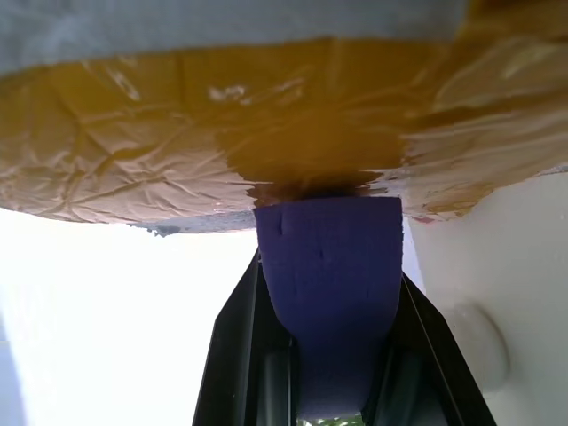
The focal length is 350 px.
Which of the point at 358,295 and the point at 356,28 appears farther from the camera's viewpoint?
the point at 358,295

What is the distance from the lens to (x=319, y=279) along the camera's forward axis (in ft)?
0.197

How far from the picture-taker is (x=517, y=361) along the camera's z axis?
37.1 centimetres

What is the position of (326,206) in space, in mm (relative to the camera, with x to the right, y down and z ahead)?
(7, -1, 59)

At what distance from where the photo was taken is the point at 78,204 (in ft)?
0.265

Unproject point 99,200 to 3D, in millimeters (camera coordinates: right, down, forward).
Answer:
(-41, -3, 78)

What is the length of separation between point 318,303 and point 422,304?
0.022m

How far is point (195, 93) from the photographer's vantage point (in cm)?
4.1

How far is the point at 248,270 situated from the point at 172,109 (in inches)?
1.46

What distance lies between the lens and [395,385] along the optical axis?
6.2 centimetres

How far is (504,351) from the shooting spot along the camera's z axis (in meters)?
0.382

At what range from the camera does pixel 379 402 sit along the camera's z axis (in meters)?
0.066

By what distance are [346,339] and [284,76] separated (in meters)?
0.046

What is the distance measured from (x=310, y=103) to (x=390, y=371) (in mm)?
49

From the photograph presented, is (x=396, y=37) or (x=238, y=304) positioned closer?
(x=396, y=37)

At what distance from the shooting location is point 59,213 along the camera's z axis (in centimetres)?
8.7

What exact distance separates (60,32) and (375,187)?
5.3 cm

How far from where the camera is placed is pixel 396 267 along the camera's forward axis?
0.061 metres

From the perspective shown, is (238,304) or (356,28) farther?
(238,304)

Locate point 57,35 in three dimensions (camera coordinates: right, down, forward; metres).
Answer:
(-0.024, -0.019, 0.037)

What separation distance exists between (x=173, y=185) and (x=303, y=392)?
0.047 m
